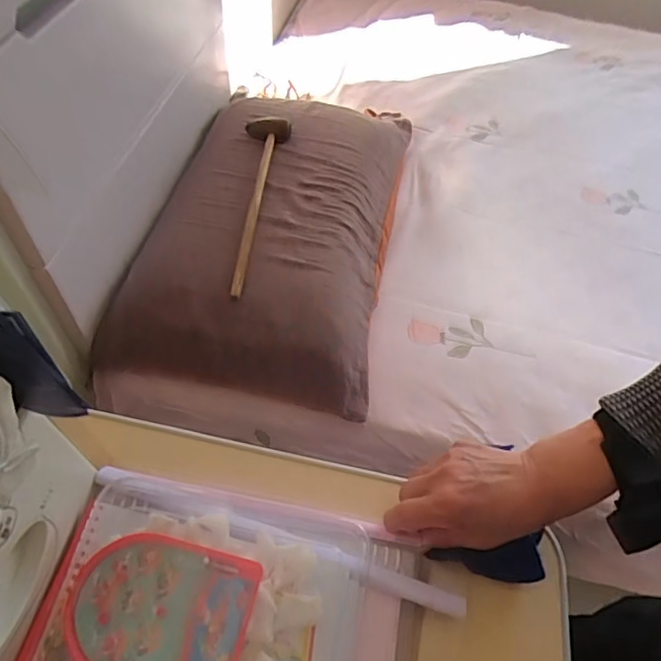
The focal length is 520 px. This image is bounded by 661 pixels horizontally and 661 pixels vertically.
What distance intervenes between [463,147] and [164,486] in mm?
982

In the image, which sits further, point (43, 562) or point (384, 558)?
point (384, 558)

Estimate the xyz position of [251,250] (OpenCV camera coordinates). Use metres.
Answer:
(-0.115, -0.116, 0.756)

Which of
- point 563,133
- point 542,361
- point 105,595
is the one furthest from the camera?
point 563,133

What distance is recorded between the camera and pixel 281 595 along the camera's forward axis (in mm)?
378

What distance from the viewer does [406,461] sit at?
756 mm

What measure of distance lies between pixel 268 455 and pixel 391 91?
39.47 inches

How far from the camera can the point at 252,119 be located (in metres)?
0.929

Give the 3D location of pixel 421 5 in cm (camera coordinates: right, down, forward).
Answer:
(23.8, -84.9, 135.2)

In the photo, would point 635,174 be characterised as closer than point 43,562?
No

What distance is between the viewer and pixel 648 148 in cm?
119.8

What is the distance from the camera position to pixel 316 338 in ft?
2.306

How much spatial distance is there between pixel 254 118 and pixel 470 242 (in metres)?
0.452

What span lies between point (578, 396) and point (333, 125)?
630 mm

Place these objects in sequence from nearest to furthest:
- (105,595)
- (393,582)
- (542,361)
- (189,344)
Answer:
(105,595) → (393,582) → (189,344) → (542,361)

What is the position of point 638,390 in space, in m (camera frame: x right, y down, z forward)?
(0.224, 0.044, 0.376)

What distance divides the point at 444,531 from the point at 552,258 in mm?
719

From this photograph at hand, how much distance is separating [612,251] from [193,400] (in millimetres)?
823

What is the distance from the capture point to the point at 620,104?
1294 millimetres

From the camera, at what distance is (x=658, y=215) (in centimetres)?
107.1

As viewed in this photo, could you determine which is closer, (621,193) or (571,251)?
(571,251)

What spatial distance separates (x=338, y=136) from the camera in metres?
0.941

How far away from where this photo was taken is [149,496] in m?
0.420
